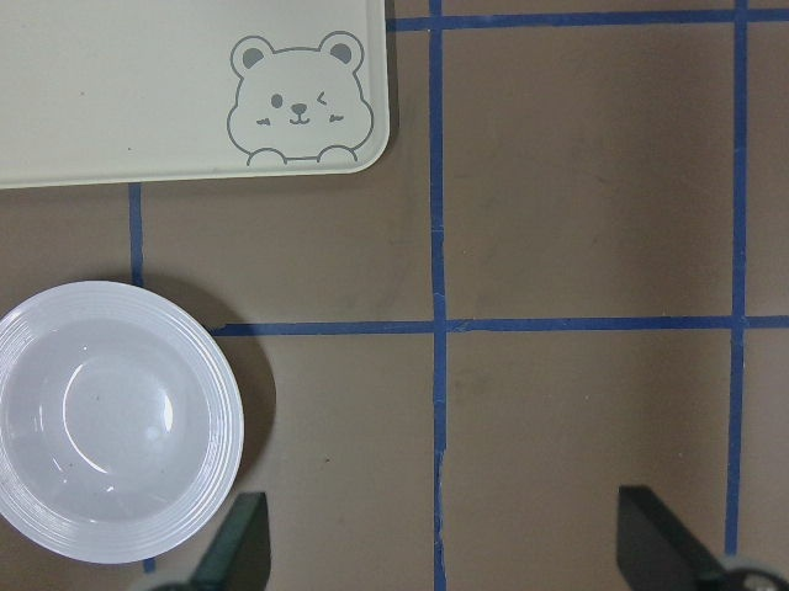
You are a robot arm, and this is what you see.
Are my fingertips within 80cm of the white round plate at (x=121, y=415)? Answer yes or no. yes
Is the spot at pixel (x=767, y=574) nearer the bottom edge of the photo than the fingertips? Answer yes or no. yes
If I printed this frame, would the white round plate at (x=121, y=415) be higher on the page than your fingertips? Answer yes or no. yes
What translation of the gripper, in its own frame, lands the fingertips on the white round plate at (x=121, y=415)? left: 23.9cm; down: 7.5cm; forward: 30.3cm
